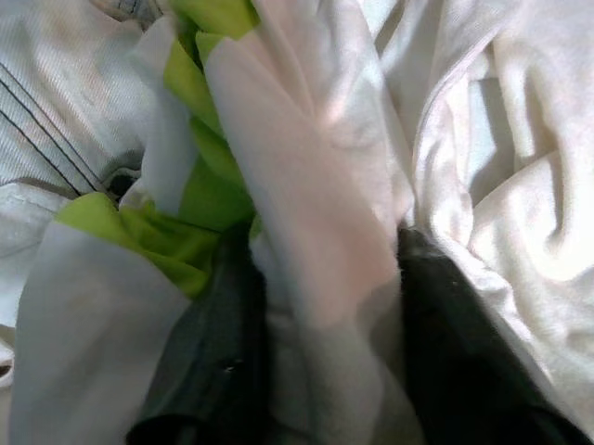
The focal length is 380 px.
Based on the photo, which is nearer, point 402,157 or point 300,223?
point 300,223

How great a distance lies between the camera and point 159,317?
0.079 metres

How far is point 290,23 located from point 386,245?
0.058 metres

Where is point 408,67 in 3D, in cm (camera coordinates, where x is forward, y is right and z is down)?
(9.7, 2.9, -3.9)

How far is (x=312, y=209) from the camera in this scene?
62mm

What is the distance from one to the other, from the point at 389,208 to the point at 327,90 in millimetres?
32

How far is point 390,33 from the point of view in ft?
0.325

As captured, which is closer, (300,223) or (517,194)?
(300,223)

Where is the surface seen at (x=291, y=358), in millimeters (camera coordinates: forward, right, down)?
(62, -1, 23)

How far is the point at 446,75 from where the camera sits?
0.297ft

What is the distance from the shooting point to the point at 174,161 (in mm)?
87

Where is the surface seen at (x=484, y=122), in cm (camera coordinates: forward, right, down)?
(9.8, 4.9, -2.5)

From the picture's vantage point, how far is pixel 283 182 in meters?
0.062

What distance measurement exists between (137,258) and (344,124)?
5.5 centimetres

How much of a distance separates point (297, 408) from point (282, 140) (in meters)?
0.044

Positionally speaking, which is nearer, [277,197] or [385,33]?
[277,197]

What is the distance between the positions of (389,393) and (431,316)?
1.4cm

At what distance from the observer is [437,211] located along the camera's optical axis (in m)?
0.089

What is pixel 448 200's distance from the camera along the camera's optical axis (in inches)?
3.51

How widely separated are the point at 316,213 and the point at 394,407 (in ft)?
0.110

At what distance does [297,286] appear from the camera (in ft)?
0.197
